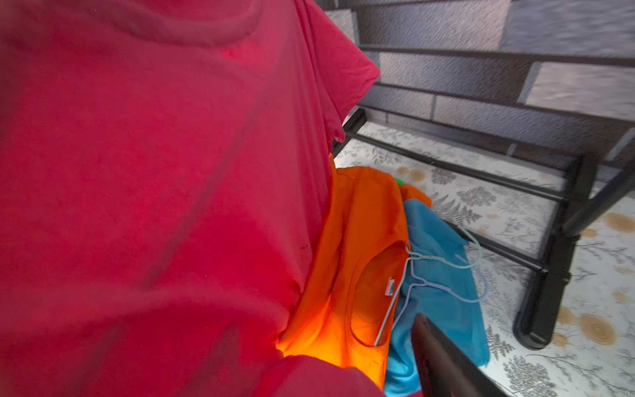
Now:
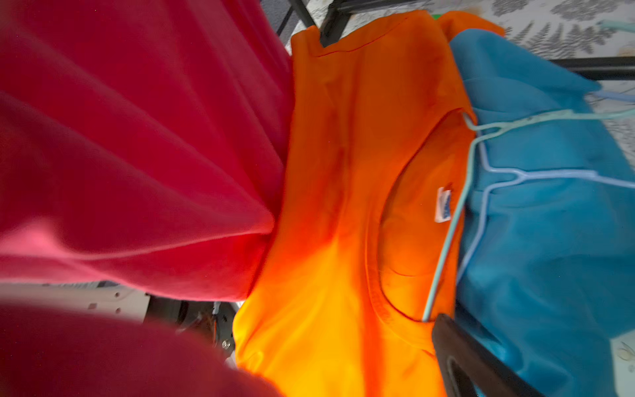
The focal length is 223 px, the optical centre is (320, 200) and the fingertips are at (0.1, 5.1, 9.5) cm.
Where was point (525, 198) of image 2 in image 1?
[425, 293]
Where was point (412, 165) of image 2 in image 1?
[375, 260]
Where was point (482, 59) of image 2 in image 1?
[418, 217]
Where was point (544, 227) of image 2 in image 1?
[430, 309]
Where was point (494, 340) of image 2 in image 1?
[402, 362]
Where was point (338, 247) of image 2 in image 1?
[331, 299]
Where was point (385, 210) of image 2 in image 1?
[359, 281]
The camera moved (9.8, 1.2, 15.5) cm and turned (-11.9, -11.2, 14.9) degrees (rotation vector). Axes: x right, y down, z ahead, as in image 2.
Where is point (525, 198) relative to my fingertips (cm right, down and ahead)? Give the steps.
In image 1: (425, 293)
Lens distortion: small
With the camera's turn undone = (425, 293) rotated by (11.9, 11.2, -14.9) degrees = (493, 214)
Parallax in x = 493 - 525 = -32 px
Pixels from centre = 493 - 320 = 173 px
Depth = (focal length × move right - pixels from centre × move ahead) / parallax = (223 × 9.8 - 173 × 15.5) / (-32) = (2185.4 - 2681.5) / (-32) = -496.1 / (-32) = 15.5 cm
Right of the camera = (x - centre x) × depth / focal length = (525 - 320) × 15.5 / 223 = 14.2 cm
Down from the camera = (y - centre y) × depth / focal length = (198 - 200) × 15.5 / 223 = -0.1 cm
Offset = (right, down, depth) - fingertips = (14.2, -0.1, 15.5) - (0.1, 5.1, 9.5) = (14.1, -5.2, 6.0) cm
Between the fingers? no
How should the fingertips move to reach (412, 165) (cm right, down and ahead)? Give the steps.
In image 1: (375, 260)
Lens distortion: small, but non-square pixels can throw off triangulation
Estimated depth ≈ 21.5 cm
Right of the camera ≈ 8.9 cm
Down from the camera ≈ -3.1 cm
Offset = (right, down, depth) - fingertips = (8.9, -3.1, 21.5) - (0.1, 5.1, 9.5) = (8.8, -8.2, 12.0) cm
Between the fingers? no
